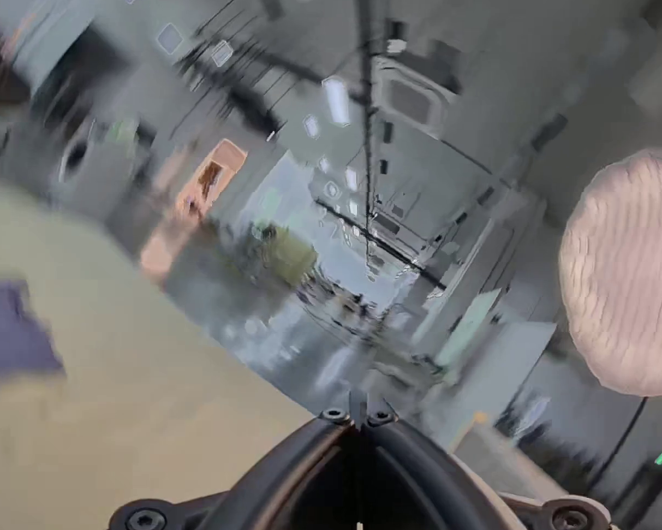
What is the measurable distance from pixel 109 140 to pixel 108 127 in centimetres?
20.3

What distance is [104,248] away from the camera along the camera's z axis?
3.480ft

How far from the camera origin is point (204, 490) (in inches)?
18.91

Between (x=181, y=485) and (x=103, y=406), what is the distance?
21.3 centimetres

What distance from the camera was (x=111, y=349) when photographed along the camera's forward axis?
634mm

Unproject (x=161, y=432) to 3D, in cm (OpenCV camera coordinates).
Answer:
(-37.1, 35.3, 54.2)

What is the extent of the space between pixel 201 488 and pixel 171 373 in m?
0.370

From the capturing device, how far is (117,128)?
211.2cm

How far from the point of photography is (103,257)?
99.2 cm

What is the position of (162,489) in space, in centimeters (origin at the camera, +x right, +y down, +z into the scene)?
(-31.1, 39.7, 40.9)

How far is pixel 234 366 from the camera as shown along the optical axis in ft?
3.803

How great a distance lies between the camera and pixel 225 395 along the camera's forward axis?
0.904 metres

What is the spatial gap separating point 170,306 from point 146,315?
0.742ft

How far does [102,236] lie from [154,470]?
43.12 inches

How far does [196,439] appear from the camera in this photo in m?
0.613

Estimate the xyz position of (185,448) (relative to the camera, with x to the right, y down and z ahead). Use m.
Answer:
(-0.324, 0.396, 0.555)

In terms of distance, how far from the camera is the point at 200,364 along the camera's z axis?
0.957m
